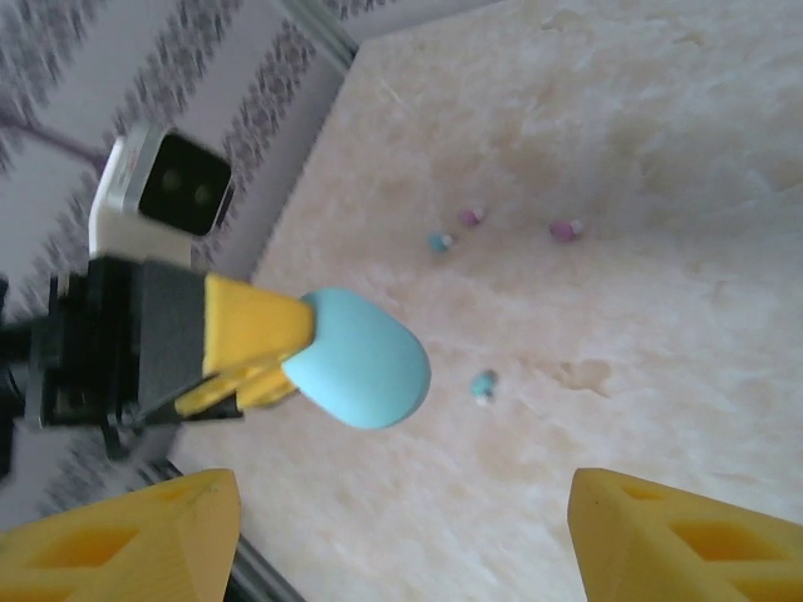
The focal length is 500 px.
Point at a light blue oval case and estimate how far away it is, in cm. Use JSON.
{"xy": [364, 369], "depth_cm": 17.0}
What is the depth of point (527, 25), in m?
0.563
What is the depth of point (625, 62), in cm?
46.0
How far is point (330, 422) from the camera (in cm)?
52.5
